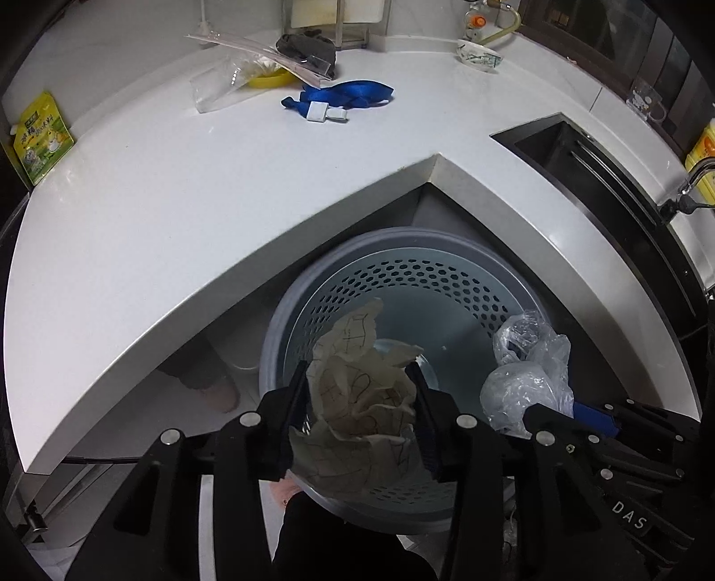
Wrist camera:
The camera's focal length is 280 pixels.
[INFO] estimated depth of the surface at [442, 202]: 10.6 inches.
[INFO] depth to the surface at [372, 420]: 3.8 inches.
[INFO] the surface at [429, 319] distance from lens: 14.6 inches.
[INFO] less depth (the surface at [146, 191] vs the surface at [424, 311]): The surface at [146, 191].
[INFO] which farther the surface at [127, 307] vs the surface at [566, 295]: The surface at [566, 295].
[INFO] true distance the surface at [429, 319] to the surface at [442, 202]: 6.6 inches.
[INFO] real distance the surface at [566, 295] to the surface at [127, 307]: 13.1 inches.
